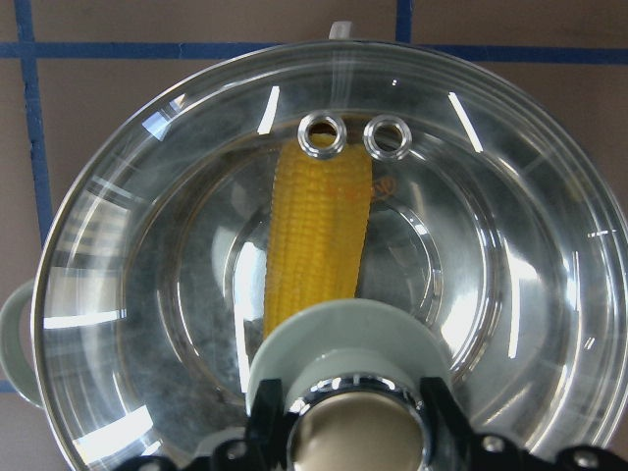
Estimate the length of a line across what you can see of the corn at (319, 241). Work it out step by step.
Physical span ≈ 4.9 cm
Edge pixels: (269, 237), (364, 245)
Apparent span = √((364 − 269)² + (245 − 237)²) = 95 px
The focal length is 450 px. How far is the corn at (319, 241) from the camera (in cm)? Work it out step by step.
Depth = focal length × physical span ÷ apparent span = 450 × 4.9 ÷ 95 = 23.2 cm
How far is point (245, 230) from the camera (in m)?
0.265
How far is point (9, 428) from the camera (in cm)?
34.8
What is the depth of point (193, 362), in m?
0.258
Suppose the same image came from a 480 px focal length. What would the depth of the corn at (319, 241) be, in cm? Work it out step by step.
Depth = focal length × physical span ÷ apparent span = 480 × 4.9 ÷ 95 = 24.8 cm
